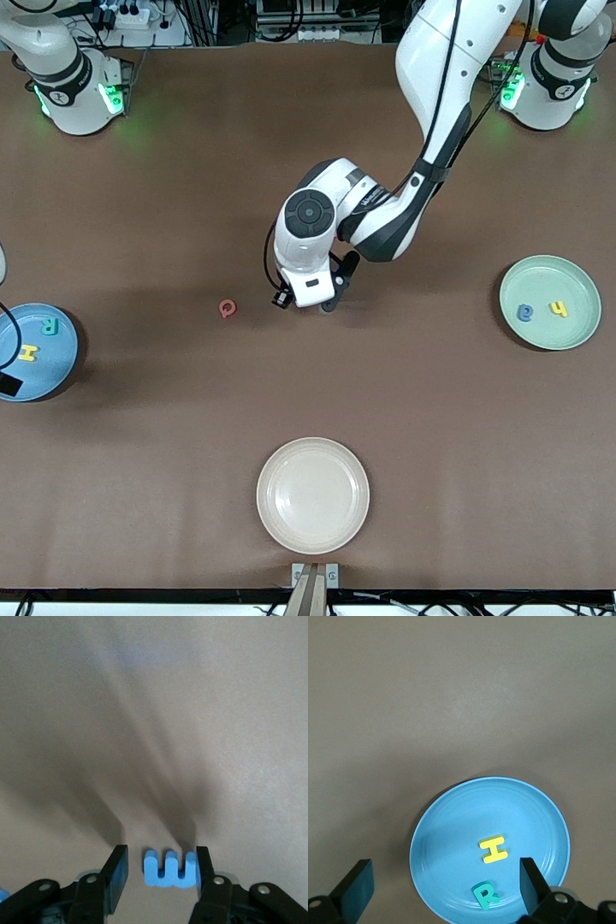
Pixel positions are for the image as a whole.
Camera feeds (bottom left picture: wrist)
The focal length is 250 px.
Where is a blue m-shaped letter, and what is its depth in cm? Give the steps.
Position in the image: (169, 870)
Edges: (170, 886), (171, 850)
Size in pixels = sqrt((171 - 170)**2 + (886 - 850)**2) = 36 px
Physical size ~ 2.4 cm
Depth = focal length * physical size / size in pixels = 250 * 2.4 / 36 = 16.7 cm
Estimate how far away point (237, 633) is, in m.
0.131
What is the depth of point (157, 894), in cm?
18.1
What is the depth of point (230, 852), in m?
0.169
